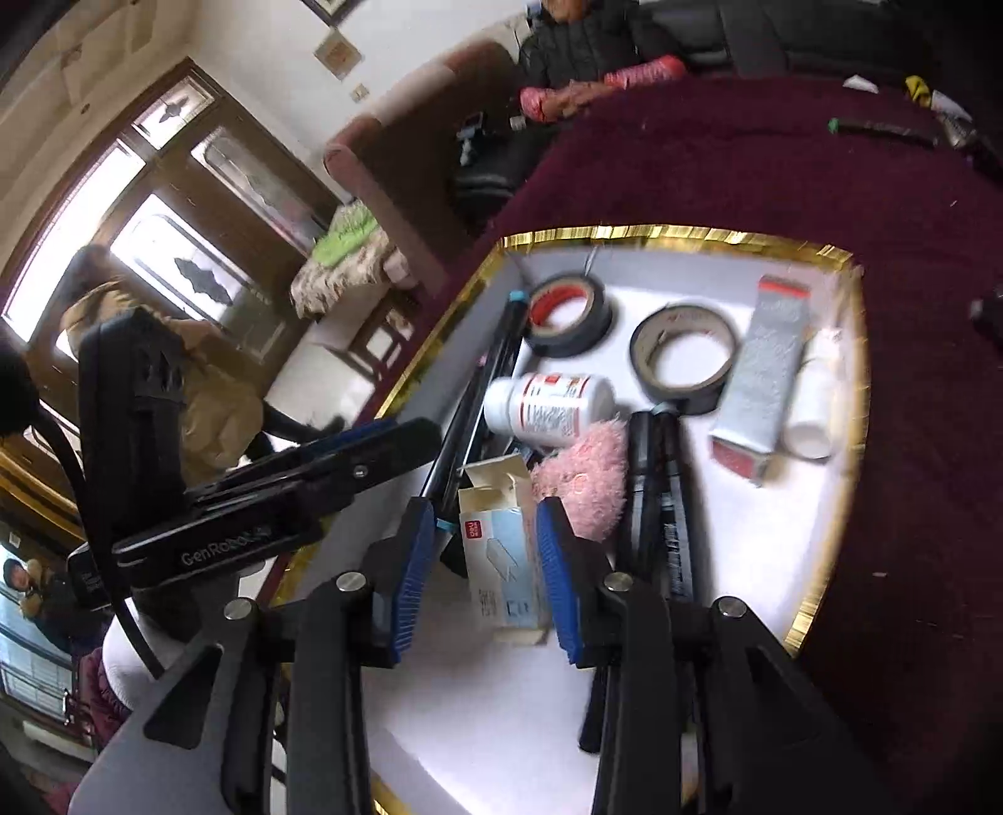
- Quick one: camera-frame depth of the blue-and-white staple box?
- 5.8 in
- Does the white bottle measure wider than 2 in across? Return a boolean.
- false
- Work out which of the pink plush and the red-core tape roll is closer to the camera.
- the pink plush
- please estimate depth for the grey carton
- 4.8 in
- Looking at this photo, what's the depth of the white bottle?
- 6.4 in
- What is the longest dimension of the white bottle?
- 2.5 in
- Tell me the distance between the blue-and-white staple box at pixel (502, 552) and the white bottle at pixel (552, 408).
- 2.5 in
